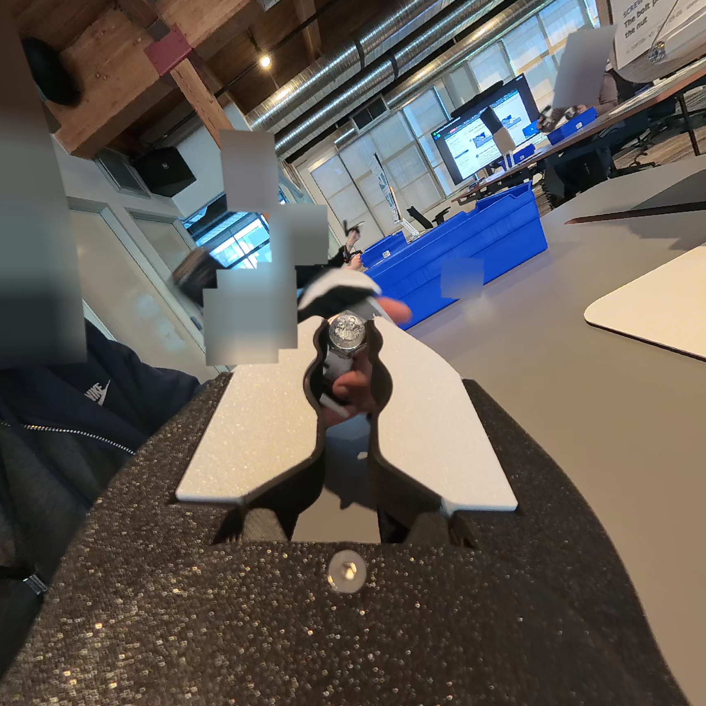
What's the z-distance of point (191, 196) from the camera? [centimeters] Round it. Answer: It's roughly 400 centimetres from the lens.
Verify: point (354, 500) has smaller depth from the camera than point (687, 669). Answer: no
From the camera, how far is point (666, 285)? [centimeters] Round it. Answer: I'd say 26 centimetres.
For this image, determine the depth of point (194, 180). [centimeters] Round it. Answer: About 393 centimetres from the camera.
